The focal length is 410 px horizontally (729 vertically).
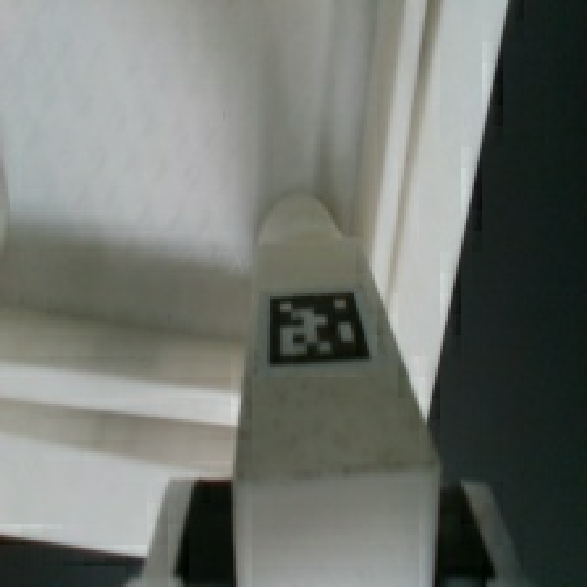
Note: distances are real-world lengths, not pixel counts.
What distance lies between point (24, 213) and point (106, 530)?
6.6cm

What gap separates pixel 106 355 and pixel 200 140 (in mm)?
51

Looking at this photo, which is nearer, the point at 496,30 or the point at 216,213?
the point at 496,30

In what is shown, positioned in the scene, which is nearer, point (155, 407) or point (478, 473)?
point (155, 407)

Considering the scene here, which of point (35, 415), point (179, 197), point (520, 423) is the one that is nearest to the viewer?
point (35, 415)

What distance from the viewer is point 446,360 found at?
178mm

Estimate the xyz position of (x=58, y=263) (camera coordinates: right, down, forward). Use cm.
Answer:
(-8.3, -0.5, 14.5)

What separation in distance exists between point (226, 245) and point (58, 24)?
2.60 inches

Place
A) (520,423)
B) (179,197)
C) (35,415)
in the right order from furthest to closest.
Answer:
1. (520,423)
2. (179,197)
3. (35,415)

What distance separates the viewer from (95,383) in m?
0.128

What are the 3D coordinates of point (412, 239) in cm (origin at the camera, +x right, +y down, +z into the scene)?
(3.8, -0.9, 13.6)

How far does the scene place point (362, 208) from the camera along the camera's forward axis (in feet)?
0.493

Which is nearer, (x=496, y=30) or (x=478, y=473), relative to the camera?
(x=496, y=30)

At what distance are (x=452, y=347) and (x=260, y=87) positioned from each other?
0.100 m

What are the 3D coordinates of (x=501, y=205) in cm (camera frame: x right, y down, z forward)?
(8.3, -1.9, 16.9)

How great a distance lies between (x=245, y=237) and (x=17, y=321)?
0.077m

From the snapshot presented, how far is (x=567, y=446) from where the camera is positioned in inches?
7.77

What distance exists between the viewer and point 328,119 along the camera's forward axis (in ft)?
0.494

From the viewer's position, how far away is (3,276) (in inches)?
5.60

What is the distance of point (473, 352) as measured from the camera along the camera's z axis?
0.587 ft

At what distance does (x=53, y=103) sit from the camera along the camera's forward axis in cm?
13.6

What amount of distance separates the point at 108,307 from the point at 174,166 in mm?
38

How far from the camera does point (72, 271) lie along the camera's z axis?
5.74 inches
